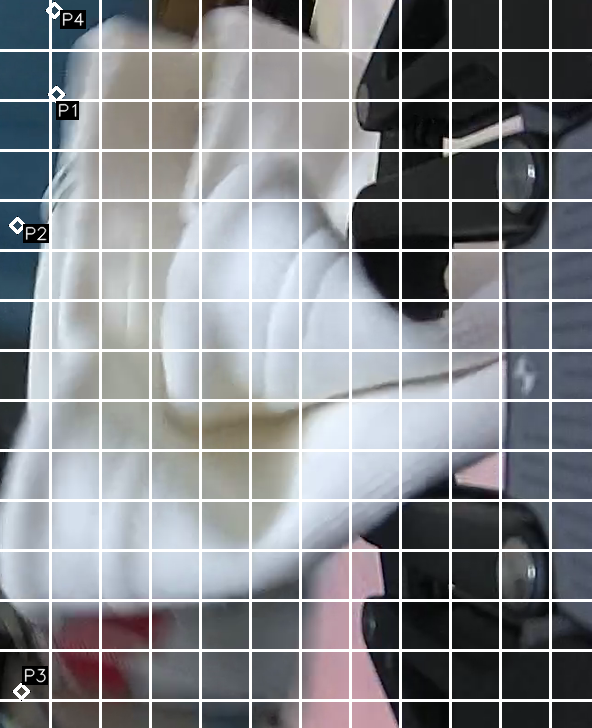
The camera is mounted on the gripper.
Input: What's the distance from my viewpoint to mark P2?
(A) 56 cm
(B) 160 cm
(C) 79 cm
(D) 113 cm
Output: B
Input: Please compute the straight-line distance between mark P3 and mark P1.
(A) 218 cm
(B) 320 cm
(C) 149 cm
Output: C
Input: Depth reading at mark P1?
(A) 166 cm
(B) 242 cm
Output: A
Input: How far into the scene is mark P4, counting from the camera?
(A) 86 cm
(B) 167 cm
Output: B
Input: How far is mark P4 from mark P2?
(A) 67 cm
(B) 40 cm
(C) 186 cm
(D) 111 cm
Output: A
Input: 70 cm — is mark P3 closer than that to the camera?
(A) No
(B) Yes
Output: A
